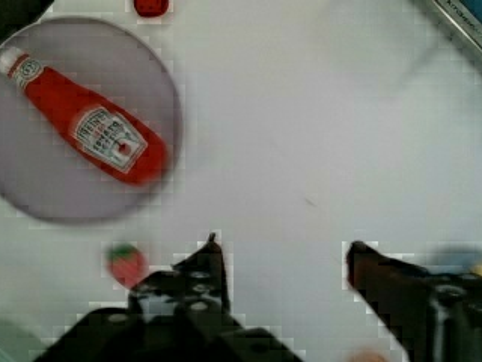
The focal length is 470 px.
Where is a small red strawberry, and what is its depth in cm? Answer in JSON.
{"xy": [127, 263], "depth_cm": 58.0}
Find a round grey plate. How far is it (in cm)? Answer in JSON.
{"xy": [11, 177], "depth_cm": 57.1}
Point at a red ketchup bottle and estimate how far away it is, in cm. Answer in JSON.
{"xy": [86, 136], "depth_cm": 53.3}
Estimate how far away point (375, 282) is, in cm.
15.3
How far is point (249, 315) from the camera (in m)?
0.58
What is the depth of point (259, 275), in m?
0.58
